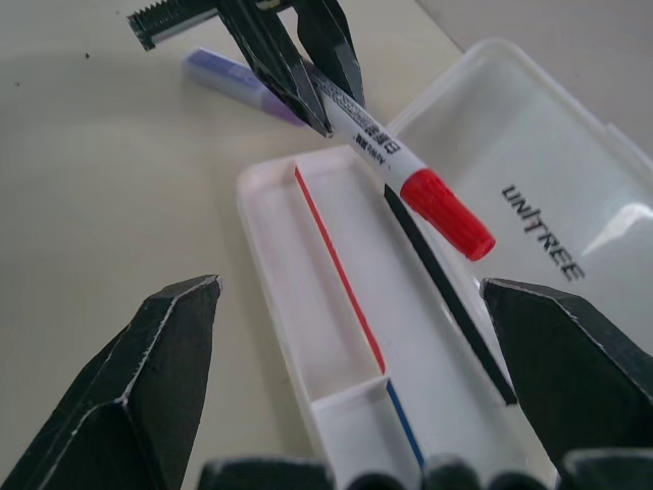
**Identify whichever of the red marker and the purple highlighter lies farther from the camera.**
the purple highlighter

